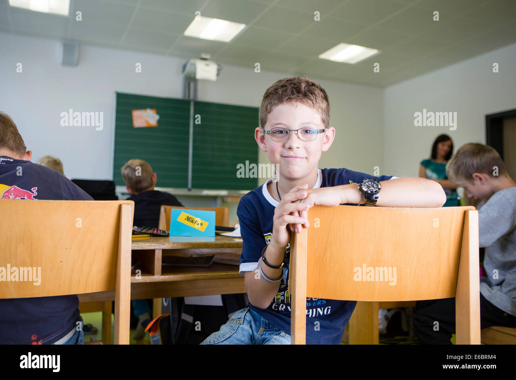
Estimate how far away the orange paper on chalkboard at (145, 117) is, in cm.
507.4
